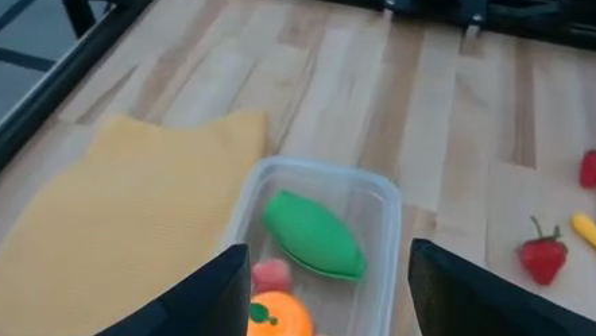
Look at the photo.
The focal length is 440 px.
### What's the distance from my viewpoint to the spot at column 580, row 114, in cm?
48.0 centimeters

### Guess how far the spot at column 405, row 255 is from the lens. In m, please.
0.368 meters

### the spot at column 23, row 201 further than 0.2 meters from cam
yes

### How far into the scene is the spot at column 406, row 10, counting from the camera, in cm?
55.9 centimeters

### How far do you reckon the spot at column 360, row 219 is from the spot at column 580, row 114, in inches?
11.3 inches

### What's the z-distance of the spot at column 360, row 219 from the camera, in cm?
38.5 centimeters

